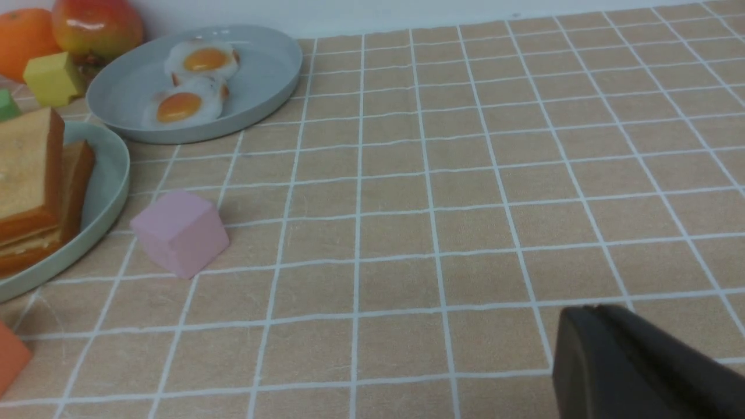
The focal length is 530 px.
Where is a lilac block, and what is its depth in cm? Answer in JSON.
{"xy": [179, 228], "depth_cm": 29.7}
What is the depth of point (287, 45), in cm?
50.2
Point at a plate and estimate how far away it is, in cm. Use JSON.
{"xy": [132, 77], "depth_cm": 49.4}
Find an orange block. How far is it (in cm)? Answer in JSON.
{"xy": [14, 351], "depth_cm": 27.1}
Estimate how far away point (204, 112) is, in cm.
42.9
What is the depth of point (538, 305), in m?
0.279
